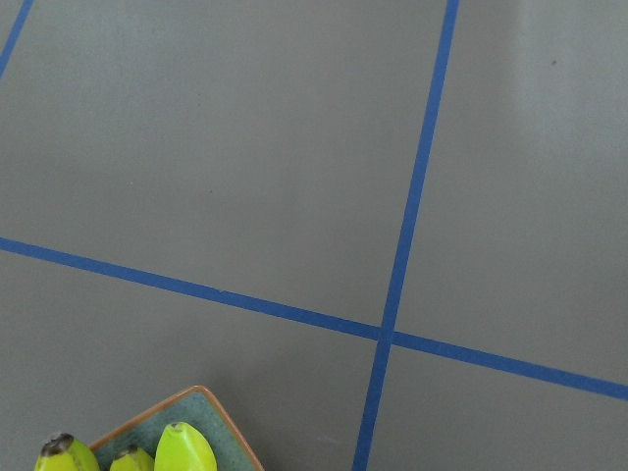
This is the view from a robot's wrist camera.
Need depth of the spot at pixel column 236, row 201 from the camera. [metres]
0.378 metres

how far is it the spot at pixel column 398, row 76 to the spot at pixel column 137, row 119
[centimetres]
23.2 centimetres

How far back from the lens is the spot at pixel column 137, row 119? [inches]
15.9 inches

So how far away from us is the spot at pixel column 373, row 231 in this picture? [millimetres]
362 millimetres

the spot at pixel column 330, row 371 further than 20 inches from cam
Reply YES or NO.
NO

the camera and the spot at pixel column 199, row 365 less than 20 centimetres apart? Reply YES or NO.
NO

